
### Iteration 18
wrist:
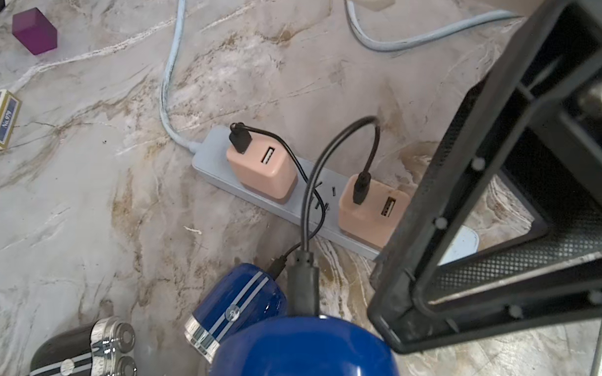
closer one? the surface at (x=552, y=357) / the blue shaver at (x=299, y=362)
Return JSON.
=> {"answer": "blue shaver at (x=299, y=362)"}
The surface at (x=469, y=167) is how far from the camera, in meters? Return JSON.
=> {"answer_m": 0.078}
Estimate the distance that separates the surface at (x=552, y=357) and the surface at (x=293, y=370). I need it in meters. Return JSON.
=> {"answer_m": 0.233}

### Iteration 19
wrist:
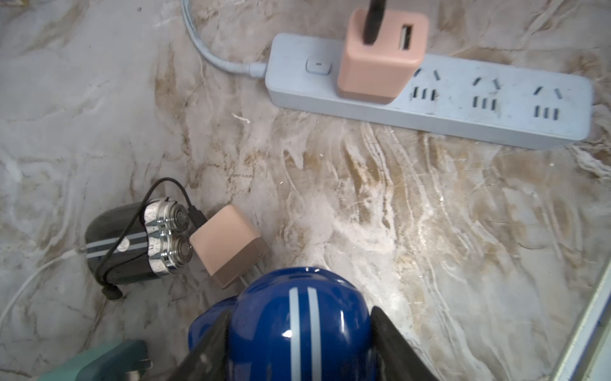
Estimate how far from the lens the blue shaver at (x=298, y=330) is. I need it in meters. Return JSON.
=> {"answer_m": 0.070}
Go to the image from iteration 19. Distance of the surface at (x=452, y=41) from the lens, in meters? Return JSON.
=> {"answer_m": 0.192}
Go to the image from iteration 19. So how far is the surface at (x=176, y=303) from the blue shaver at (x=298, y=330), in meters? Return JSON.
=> {"answer_m": 0.155}
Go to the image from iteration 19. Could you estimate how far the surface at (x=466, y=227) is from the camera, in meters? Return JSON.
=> {"answer_m": 0.176}
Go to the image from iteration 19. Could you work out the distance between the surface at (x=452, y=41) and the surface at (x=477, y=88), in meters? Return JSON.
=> {"answer_m": 0.067}
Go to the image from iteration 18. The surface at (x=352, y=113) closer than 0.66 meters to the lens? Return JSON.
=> {"answer": true}
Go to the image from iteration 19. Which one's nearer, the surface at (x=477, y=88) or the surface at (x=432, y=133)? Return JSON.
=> {"answer": "surface at (x=477, y=88)"}
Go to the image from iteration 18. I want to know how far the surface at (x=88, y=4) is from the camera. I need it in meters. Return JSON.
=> {"answer_m": 0.429}
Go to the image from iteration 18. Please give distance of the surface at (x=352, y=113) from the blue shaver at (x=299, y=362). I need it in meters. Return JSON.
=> {"answer_m": 0.264}
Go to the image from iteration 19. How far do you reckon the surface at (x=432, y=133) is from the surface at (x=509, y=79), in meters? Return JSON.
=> {"answer_m": 0.057}
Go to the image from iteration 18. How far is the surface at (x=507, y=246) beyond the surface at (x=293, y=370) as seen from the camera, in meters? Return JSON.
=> {"answer_m": 0.040}
